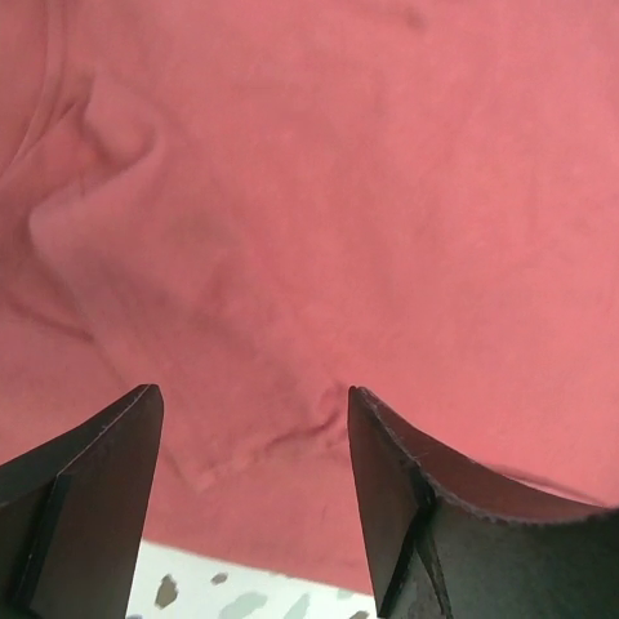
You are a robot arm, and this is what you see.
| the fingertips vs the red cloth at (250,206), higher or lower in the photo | lower |
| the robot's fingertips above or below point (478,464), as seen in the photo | above |
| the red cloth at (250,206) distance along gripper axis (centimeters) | 11.0 |
